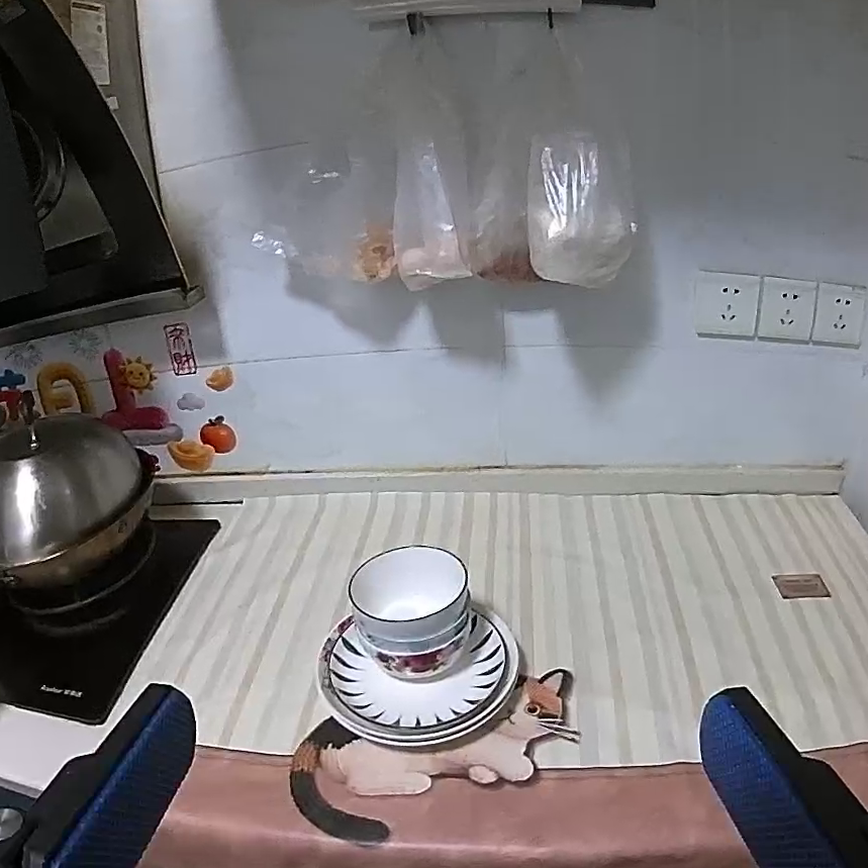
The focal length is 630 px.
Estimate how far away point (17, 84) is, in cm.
42.6
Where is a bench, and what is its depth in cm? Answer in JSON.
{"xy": [653, 553], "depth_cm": 78.6}
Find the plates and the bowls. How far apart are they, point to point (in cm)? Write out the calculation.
Plates: pixel (419, 694), depth ≈ 58.8 cm
Bowls: pixel (408, 609), depth ≈ 56.6 cm
Difference across the image ≈ 8.8 cm
Depth difference = 58.8 − 56.6 = 2.2 cm
Straight-line distance = √(difference across the image² + depth difference²) = √(8.8² + 2.2²) = 9.1 cm
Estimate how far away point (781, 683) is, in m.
0.58
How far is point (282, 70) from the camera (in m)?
0.61
